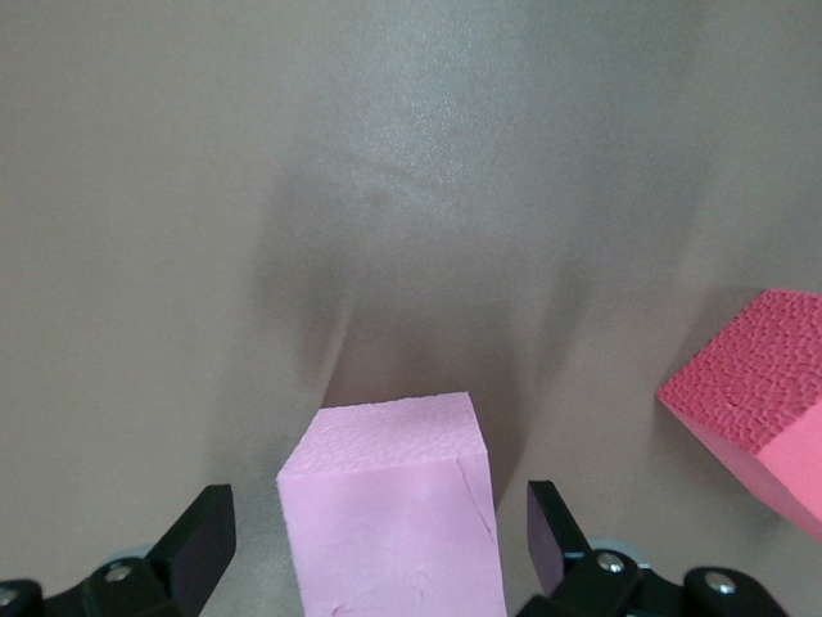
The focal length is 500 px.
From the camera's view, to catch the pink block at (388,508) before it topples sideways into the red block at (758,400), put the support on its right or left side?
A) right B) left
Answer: A) right
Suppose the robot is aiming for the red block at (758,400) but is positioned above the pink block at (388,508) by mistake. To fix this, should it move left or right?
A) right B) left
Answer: A) right
